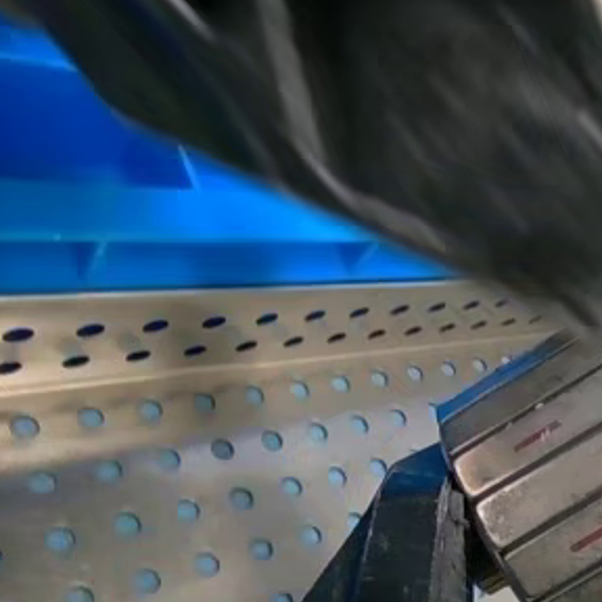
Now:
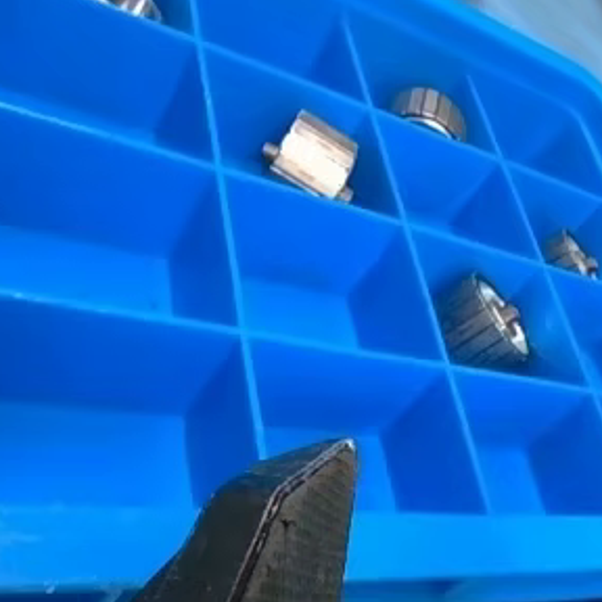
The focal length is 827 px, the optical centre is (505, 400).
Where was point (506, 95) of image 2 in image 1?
out of view
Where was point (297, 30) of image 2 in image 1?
out of view
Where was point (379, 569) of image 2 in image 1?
[293, 242]
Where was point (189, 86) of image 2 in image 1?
out of view
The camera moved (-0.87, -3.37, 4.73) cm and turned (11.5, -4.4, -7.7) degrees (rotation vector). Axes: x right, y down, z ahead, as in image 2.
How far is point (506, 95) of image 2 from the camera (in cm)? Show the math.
In image 1: out of view, so can't triangulate
Depth ≈ 33.3 cm
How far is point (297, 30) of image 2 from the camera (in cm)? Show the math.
In image 1: out of view, so can't triangulate
Depth ≈ 27.5 cm
